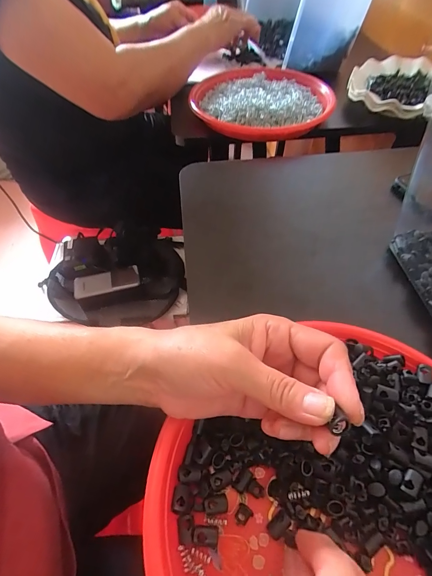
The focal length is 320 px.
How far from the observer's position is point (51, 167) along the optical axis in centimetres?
63.7

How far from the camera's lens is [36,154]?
614mm

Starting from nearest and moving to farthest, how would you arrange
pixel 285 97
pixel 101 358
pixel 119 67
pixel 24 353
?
pixel 101 358 → pixel 24 353 → pixel 119 67 → pixel 285 97

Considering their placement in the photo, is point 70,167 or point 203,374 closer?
point 203,374

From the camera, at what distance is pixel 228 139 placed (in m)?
0.532

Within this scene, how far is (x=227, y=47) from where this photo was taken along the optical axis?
734 millimetres

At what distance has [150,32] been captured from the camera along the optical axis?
2.299 feet

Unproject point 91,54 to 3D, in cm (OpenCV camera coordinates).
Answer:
(-19.0, -35.6, 48.8)

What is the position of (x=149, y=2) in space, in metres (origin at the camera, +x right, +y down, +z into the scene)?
(-0.221, -0.948, 1.062)

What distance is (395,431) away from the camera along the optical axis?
8.54 inches

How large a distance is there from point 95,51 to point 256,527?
0.623m

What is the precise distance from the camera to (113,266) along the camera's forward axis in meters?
0.679

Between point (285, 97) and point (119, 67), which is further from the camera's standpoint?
point (285, 97)

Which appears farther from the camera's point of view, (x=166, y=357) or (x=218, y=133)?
(x=218, y=133)

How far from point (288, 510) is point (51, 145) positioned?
67.4 centimetres

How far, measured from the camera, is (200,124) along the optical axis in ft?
1.687

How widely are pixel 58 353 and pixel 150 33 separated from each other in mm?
755

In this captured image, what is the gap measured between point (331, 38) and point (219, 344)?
754 millimetres

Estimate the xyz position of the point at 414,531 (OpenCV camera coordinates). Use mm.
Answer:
(121, 148, 195)

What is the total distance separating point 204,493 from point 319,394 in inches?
4.35

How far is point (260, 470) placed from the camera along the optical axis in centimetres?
22.4

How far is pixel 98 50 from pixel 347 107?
419mm

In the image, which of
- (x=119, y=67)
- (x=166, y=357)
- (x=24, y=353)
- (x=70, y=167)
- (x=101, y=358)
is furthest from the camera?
(x=70, y=167)
